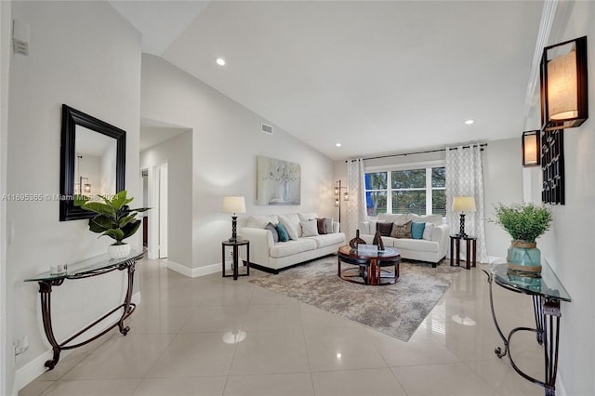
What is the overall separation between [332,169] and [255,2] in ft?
17.3

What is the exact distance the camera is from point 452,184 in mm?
5469

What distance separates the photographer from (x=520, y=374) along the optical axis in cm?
165

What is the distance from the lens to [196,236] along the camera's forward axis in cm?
417

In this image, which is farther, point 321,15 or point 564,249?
point 321,15

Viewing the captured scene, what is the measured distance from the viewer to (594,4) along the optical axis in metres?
1.05

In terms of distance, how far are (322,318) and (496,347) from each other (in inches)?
58.5

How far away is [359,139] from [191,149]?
11.8ft

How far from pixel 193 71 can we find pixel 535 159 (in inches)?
177

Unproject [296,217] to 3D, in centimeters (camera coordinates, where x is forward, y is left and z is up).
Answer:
(550, 3, -43)

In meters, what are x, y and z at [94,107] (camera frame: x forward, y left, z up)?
(2.34, 1.87, 0.84)

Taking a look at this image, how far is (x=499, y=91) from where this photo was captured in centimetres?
354

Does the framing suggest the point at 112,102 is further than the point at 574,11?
Yes

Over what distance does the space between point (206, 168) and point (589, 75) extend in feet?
14.0

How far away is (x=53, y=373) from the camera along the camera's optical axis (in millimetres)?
1797

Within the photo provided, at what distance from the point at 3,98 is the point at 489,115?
5.47m

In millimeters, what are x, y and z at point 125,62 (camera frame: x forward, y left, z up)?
(2777, 1878, 1481)

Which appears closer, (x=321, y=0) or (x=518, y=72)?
(x=321, y=0)

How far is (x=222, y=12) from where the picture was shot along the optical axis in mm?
2830

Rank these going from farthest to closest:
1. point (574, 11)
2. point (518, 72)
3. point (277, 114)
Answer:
point (277, 114)
point (518, 72)
point (574, 11)

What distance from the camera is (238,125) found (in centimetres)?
482

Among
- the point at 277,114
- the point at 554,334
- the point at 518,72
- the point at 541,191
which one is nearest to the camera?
the point at 554,334

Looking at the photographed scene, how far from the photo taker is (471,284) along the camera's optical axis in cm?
371
